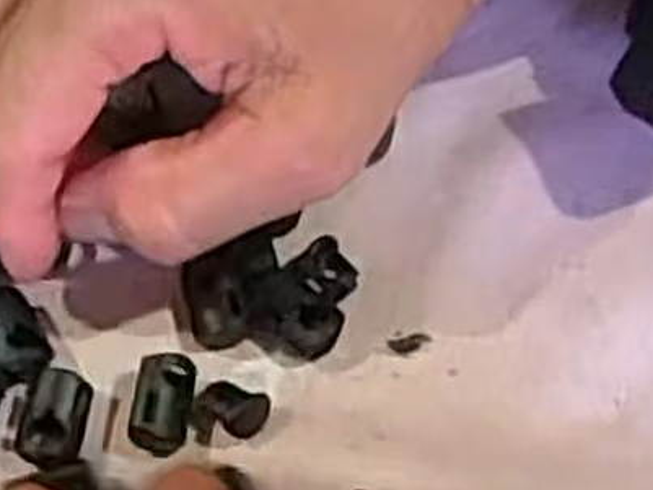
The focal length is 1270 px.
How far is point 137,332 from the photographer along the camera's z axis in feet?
0.95

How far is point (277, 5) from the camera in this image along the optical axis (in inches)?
9.46

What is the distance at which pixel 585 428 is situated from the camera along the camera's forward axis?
0.28 m

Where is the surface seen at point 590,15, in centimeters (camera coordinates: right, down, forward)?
(6.8, -5.9, 32.8)

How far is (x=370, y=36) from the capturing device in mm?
248

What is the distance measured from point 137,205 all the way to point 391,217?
0.236ft

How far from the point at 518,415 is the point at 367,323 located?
0.130 feet

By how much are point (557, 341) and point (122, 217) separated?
10.3 cm

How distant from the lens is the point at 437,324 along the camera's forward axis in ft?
0.95

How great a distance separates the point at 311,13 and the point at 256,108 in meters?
0.02

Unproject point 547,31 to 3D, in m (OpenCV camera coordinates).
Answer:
(0.057, -0.054, 0.326)

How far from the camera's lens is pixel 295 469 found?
27.3 cm

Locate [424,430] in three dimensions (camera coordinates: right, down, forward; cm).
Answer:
(2.1, 4.1, 27.8)

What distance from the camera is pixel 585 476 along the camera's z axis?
27.2 centimetres

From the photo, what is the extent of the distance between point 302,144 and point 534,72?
9.6cm

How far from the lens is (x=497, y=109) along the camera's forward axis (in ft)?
1.04

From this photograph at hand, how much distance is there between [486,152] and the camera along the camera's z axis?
0.31m
